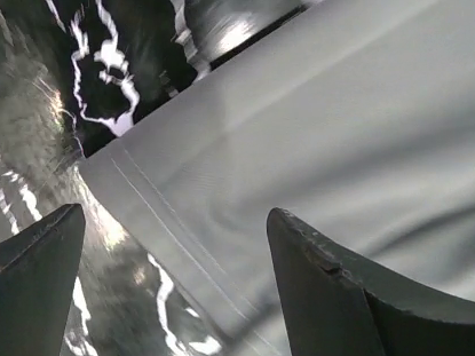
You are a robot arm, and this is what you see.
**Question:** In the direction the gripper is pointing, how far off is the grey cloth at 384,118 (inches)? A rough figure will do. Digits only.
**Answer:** 2

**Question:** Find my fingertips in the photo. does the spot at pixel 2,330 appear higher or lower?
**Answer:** lower

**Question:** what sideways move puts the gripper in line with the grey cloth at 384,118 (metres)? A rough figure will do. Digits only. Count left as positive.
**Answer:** -0.09

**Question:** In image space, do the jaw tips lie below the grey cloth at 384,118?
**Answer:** yes

